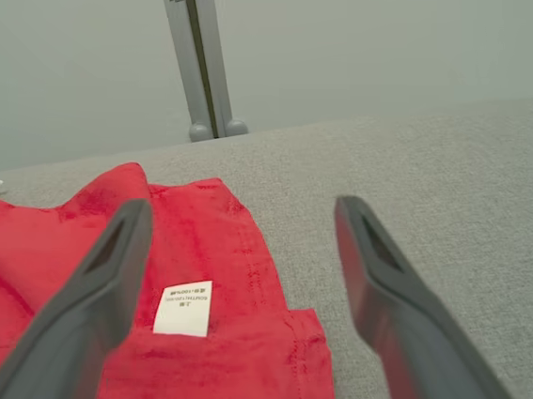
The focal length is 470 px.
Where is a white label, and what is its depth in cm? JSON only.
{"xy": [182, 314], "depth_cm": 23.0}
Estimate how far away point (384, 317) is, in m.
0.081
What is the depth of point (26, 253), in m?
0.312
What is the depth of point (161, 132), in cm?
89.7
